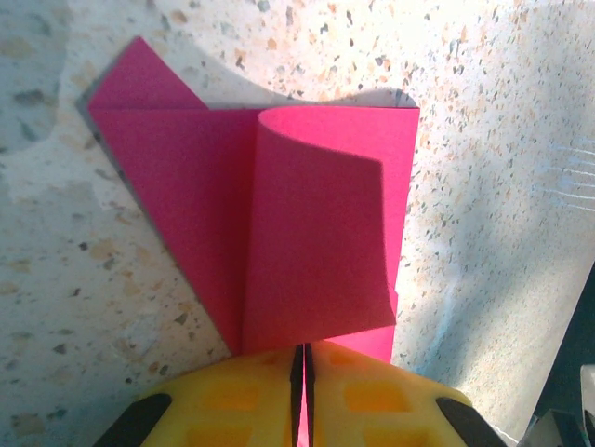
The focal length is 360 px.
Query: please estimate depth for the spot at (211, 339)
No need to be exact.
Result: 7 cm
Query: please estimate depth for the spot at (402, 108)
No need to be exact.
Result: 9 cm
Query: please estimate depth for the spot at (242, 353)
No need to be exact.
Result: 8 cm
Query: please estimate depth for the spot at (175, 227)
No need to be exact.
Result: 6 cm
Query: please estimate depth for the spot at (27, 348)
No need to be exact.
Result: 5 cm
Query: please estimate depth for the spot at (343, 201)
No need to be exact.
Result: 6 cm
